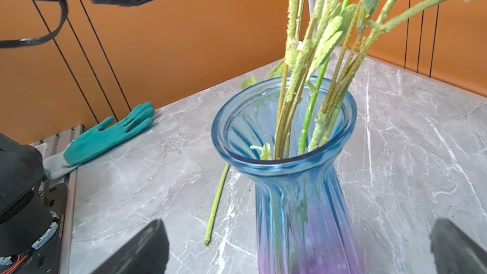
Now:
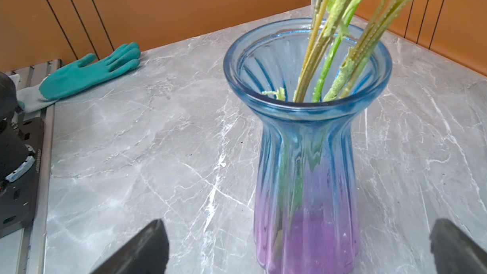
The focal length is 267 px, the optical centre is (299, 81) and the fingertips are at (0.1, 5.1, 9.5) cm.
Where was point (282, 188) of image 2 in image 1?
[277, 241]
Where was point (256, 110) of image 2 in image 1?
[241, 170]
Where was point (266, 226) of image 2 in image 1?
out of view
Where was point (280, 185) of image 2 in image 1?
[274, 238]
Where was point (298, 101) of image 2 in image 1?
[276, 157]
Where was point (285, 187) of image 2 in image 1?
[279, 240]
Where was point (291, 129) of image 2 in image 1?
[274, 183]
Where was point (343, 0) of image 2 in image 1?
[298, 72]
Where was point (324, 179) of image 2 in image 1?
[315, 227]
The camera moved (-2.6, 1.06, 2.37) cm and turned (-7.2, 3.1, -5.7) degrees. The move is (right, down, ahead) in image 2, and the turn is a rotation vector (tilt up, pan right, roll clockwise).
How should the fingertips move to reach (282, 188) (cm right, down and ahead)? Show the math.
In image 1: (277, 241)
Lens distortion: small
Without the rotation = (277, 241) rotated by (7.2, -3.1, 5.7) degrees = (251, 196)
Shift in x = 251 - 282 = -31 px
Pixels from centre = 251 - 299 = -48 px
Depth = (focal length · move right - pixels from centre · move ahead) / shift = (267 · (-2.6) - (-48) · 2.37) / (-31) = (-694.2 - (-113.76)) / (-31) = -580.44 / (-31) = 18.7 cm
Right of the camera ≈ -1.2 cm
Down from the camera ≈ 7.0 cm
Offset = (right, down, depth) - fingertips = (-1.2, 7.0, 18.7) - (0.1, 5.1, 9.5) = (-1.3, 1.9, 9.2) cm
Would closing now pinch that exact spot? no
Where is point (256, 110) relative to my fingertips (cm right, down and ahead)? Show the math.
In image 1: (241, 170)
Lens distortion: small
Without the rotation = (241, 170) rotated by (7.2, -3.1, 5.7) degrees = (221, 128)
Shift in x = 221 - 256 = -35 px
Pixels from centre = 221 - 299 = -78 px
Depth = (focal length · move right - pixels from centre · move ahead) / shift = (267 · (-2.6) - (-78) · 2.37) / (-35) = (-694.2 - (-184.86)) / (-35) = -509.34 / (-35) = 14.6 cm
Right of the camera = (x - centre x) · depth / focal length = (256 - 299) · 14.6 / 267 = -2.4 cm
Down from the camera = (y - centre y) · depth / focal length = (110 - 81) · 14.6 / 267 = 1.6 cm
Offset = (right, down, depth) - fingertips = (-2.4, 1.6, 14.6) - (0.1, 5.1, 9.5) = (-2.5, -3.5, 5.1) cm
Would closing now pinch that exact spot? no
